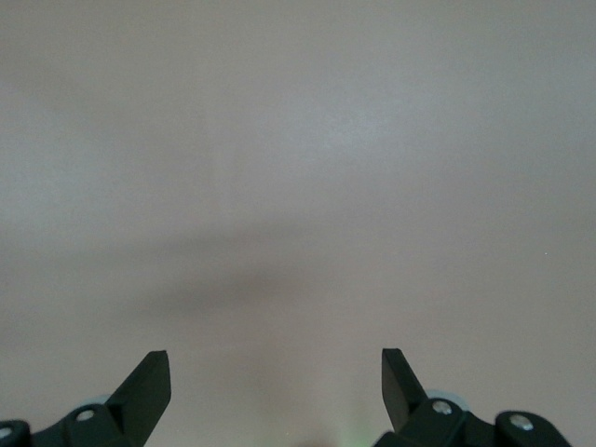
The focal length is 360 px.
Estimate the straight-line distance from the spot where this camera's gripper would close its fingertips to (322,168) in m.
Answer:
0.485

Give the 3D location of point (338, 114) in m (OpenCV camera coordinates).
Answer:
(0.064, -0.186, 0.605)

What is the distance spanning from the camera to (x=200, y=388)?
0.686 meters

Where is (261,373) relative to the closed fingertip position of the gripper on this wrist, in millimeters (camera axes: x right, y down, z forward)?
(-64, 223, 517)

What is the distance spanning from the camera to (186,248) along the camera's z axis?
2.106 feet

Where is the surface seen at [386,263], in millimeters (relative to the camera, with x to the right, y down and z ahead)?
(155, 69, 648)

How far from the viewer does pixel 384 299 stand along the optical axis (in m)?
0.658

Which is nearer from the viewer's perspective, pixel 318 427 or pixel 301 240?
pixel 301 240

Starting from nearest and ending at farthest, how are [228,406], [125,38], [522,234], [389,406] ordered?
[389,406]
[125,38]
[522,234]
[228,406]

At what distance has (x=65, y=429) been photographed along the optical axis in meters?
0.103

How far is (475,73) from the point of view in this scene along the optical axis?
0.592 meters

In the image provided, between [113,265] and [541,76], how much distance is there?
80.6 centimetres

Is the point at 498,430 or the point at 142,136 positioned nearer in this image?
the point at 498,430

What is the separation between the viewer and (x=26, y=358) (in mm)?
676

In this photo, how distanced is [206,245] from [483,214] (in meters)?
0.493

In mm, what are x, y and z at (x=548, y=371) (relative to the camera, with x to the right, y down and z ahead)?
(474, 279, 680)

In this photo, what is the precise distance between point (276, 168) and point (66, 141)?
36.2cm

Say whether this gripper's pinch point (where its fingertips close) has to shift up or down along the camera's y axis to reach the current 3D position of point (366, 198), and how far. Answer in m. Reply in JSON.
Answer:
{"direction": "up", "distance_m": 0.105}

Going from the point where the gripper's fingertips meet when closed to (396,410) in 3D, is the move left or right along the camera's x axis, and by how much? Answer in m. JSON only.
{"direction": "right", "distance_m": 0.046}

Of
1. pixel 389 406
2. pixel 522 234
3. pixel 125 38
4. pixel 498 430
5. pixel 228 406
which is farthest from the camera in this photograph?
pixel 228 406

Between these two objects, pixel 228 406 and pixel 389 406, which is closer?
pixel 389 406

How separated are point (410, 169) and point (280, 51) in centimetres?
29.3

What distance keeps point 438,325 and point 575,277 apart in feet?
0.856

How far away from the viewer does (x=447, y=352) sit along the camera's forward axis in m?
0.674

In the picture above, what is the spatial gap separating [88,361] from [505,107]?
2.880 ft

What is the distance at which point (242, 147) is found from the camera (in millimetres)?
614

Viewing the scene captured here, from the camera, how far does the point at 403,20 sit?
57.9 centimetres
